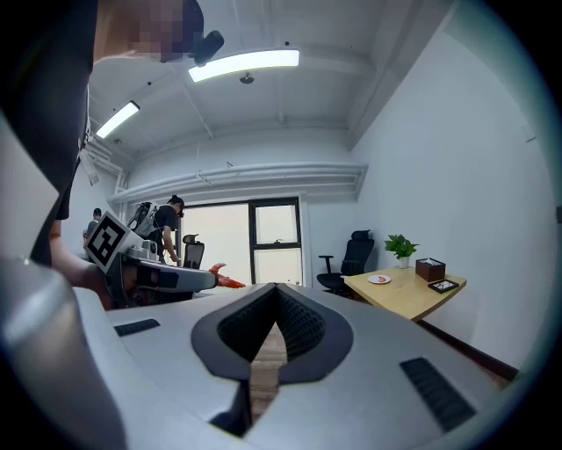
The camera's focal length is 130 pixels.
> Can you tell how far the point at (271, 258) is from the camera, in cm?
Roughly 245.3 cm
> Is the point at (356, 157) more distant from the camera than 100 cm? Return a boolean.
True
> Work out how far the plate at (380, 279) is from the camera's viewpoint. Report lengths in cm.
Roughly 71.3 cm
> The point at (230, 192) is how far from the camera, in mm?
Roughly 2341 mm
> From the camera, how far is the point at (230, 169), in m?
Roughly 1.768 m
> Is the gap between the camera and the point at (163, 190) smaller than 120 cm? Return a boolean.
False
